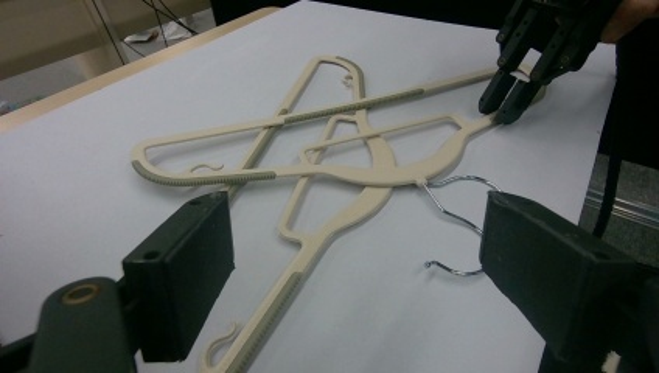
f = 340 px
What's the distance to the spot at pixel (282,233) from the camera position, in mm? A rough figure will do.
The depth is 233 millimeters.

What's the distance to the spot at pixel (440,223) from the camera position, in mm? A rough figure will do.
The depth is 238 millimeters.

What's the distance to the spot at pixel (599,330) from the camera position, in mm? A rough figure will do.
The depth is 67 millimeters.

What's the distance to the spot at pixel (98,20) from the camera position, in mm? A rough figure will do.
The depth is 1406 millimeters.

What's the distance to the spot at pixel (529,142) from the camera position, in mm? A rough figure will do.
The depth is 299 millimeters.

